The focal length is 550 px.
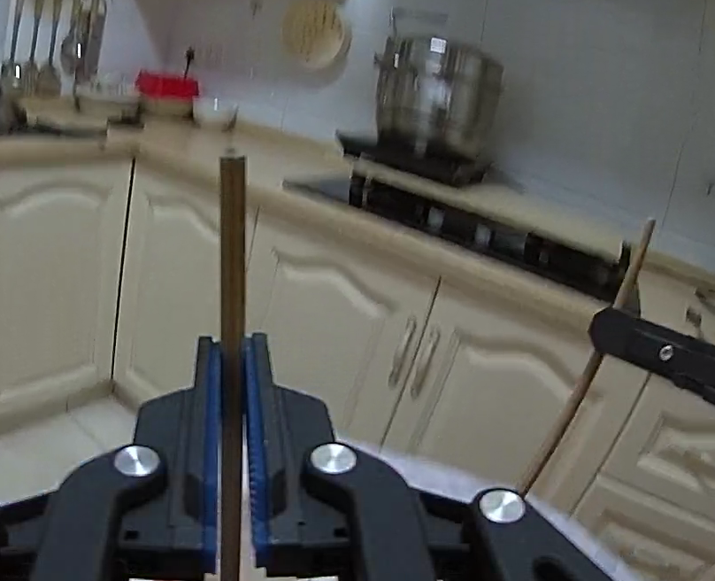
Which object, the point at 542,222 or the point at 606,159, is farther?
the point at 606,159

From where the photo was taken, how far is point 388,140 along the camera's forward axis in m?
1.157

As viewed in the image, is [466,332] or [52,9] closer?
[466,332]

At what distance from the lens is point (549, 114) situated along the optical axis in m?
1.303

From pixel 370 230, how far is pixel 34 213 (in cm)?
72.7

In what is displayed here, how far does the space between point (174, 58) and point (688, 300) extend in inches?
71.83

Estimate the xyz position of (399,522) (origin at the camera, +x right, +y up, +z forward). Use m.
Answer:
(0.007, -0.031, 0.069)

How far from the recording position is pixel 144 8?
1643 millimetres

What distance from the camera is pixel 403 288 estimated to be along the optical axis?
970mm

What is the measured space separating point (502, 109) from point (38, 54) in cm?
140.1

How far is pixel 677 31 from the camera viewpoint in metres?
1.080

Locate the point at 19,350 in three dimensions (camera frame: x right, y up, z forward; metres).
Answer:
(-0.806, -0.170, 1.141)

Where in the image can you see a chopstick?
[233,262]

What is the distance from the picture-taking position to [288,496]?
0.248 ft

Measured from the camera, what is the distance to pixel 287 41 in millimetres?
1547

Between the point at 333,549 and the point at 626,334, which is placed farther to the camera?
the point at 626,334

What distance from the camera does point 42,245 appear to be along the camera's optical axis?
42.76 inches

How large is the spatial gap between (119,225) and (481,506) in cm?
135.1
